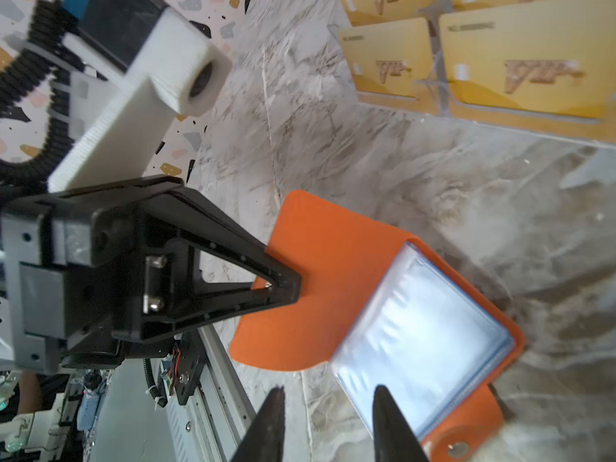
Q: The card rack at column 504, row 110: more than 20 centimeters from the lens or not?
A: no
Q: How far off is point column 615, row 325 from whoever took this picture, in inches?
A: Somewhere near 4.2 inches.
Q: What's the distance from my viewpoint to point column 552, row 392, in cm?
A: Close to 11.6 centimeters.
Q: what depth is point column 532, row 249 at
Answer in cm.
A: I'd say 13.2 centimeters.
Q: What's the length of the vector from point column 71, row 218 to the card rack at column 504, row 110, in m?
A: I get 0.196 meters.
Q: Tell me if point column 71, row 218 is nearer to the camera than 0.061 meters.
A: no
